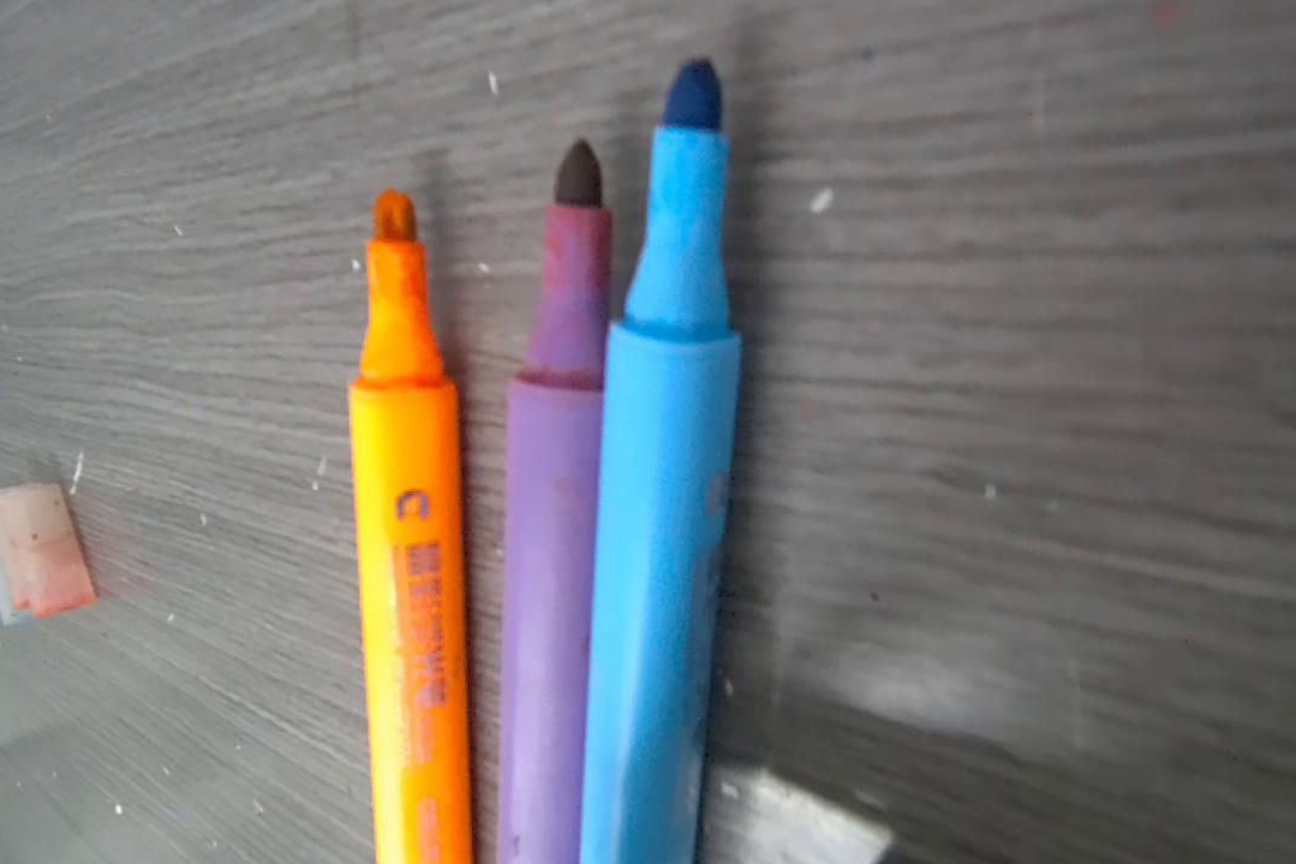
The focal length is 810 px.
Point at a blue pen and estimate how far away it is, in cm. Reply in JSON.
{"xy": [672, 350], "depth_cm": 8.3}
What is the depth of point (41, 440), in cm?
24.9
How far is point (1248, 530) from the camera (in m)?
0.068
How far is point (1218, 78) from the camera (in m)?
0.064
